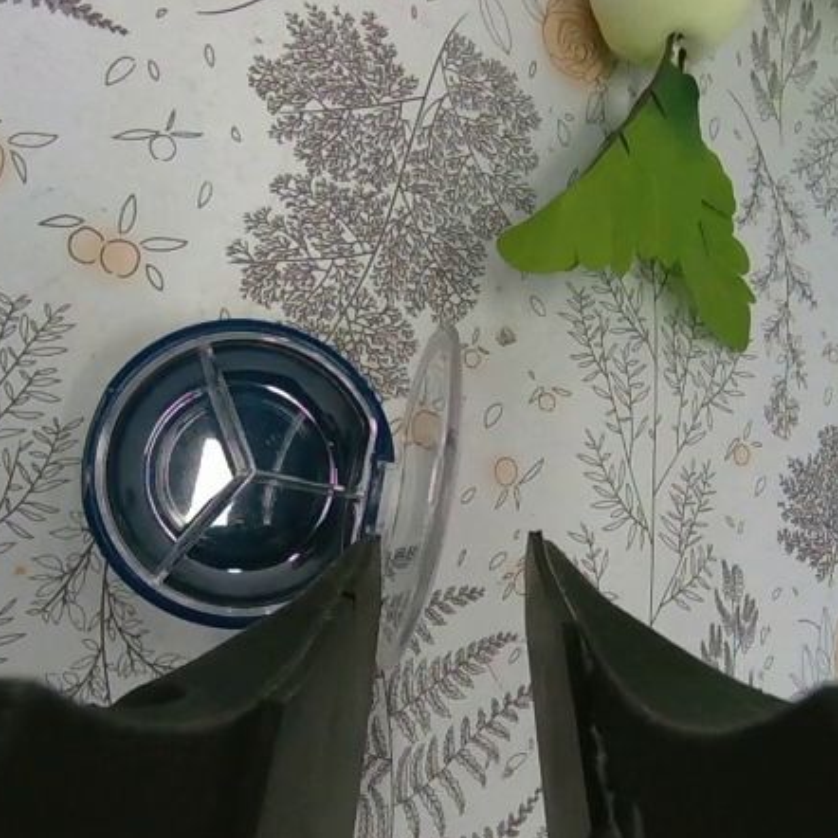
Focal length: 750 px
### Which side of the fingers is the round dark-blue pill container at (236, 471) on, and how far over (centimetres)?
left by 5.5 cm

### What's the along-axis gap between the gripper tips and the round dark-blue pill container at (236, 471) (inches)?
about 1.4 in

